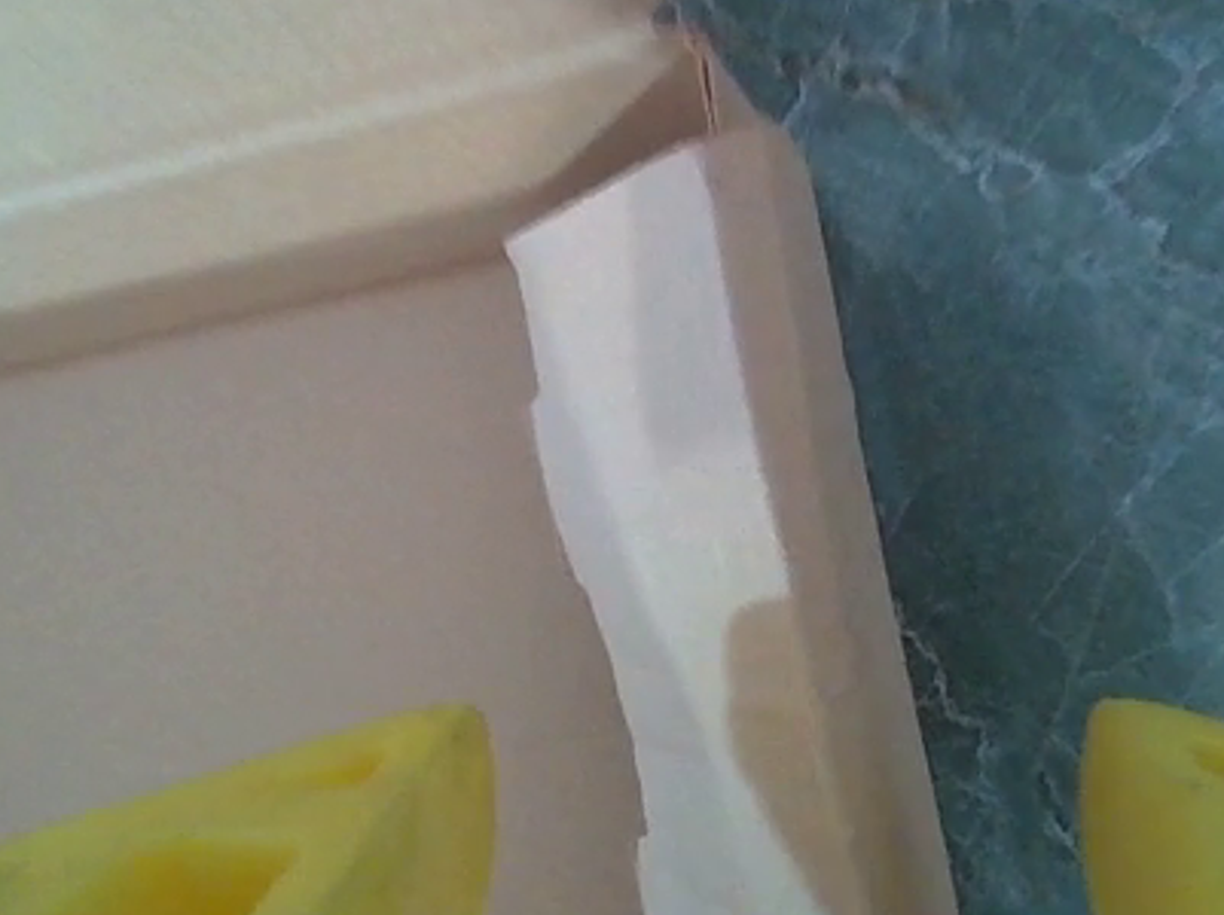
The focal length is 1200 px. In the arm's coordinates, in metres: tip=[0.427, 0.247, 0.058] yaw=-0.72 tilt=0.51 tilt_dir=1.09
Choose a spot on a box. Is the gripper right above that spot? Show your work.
Box: at (318, 333)
Spot straight below the gripper: (830, 646)
Gap right in the image ≈ -0.058 m
Gap up in the image ≈ 0.034 m
Image right, in the arm's axes = (cos(yaw), sin(yaw)) = (cos(-0.72), sin(-0.72)) = (0.752, -0.659)
Image up, in the arm's axes = (-sin(yaw), cos(yaw)) = (0.659, 0.752)
Move = gap right × image right + gap up × image up = -0.058 × (0.752, -0.659) + 0.034 × (0.659, 0.752) = (-0.021, 0.064) m
New position = tip + move = (0.427, 0.247) + (-0.021, 0.064) = (0.406, 0.311) m
Length of the move = √((-0.021)² + 0.064²) = 0.067 m
Lined up (within 0.02 m)? 0.067 ≥ 0.02, so no
